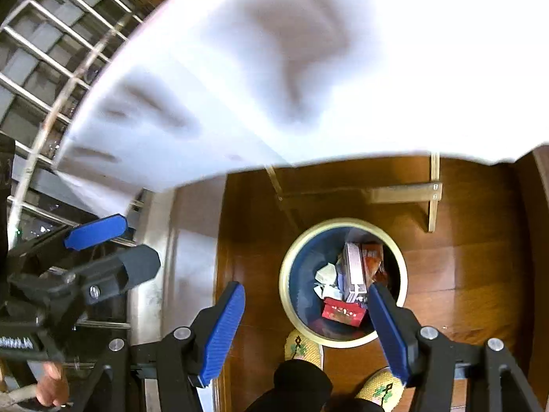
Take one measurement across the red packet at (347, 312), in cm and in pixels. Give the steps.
Real size ≈ 8.9 cm
Endpoints: (324, 306), (363, 317)
Size in pixels = √((363 − 324)² + (317 − 306)²) = 41 px
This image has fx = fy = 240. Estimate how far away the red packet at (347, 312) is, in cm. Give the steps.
Depth = focal length × real size ÷ size in pixels = 240 × 8.9 ÷ 41 = 52.1 cm
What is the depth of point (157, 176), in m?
0.232
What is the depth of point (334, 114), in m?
0.133
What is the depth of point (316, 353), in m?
0.593
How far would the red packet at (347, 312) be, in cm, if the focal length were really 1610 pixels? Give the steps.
Depth = focal length × real size ÷ size in pixels = 1610 × 8.9 ÷ 41 = 349.5 cm
